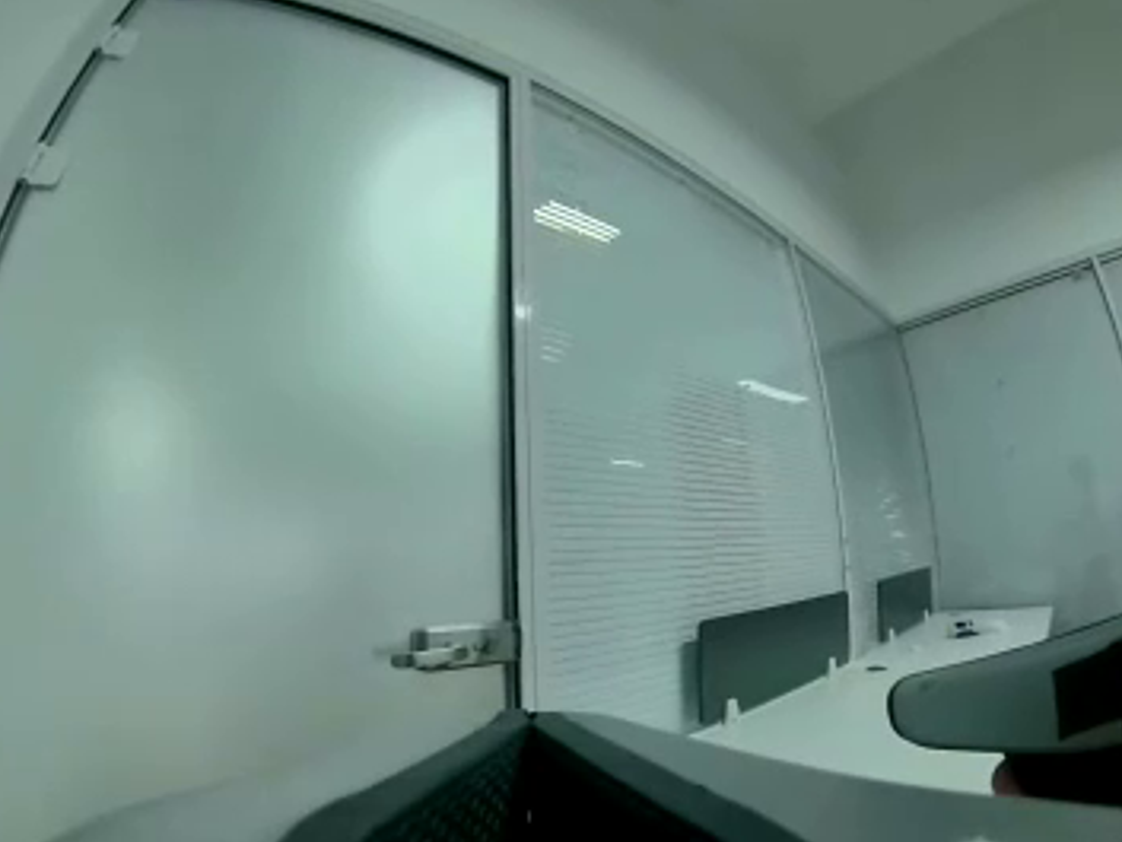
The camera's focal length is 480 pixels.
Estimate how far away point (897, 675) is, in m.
1.050
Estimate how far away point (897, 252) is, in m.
2.135
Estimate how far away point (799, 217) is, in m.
1.692
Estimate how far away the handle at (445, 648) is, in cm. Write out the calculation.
Physical size ≈ 18.4 cm
Opposite edges: (397, 653), (515, 641)
Size in pixels = √((515 − 397)² + (653 − 641)²) = 119 px
Distance = focal length × physical size / size in pixels = 480 × 18.4 / 119 = 74.2 cm
